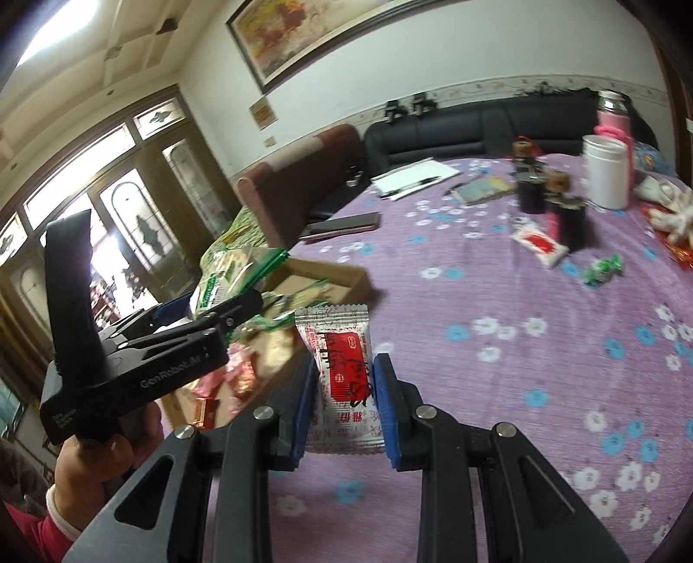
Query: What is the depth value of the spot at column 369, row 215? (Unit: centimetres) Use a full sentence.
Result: The z-distance from the camera to the spot at column 369, row 215 is 52.3 centimetres.
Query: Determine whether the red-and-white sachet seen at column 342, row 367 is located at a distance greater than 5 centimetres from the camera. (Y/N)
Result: Y
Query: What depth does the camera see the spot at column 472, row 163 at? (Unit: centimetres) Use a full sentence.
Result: The spot at column 472, row 163 lies at roughly 54.9 centimetres from the camera.
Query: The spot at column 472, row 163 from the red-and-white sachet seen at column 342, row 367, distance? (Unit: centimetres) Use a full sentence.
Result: The red-and-white sachet seen at column 342, row 367 lies at a distance from the spot at column 472, row 163 of about 64.3 centimetres.
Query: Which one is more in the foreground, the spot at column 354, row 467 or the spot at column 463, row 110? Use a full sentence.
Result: Of the spot at column 354, row 467 and the spot at column 463, row 110, nearest the camera position is the spot at column 354, row 467.
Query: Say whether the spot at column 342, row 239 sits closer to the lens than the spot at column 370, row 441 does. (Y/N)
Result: N
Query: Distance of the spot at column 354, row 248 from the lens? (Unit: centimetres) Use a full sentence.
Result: The distance from the camera to the spot at column 354, row 248 comes out to 45.3 centimetres.
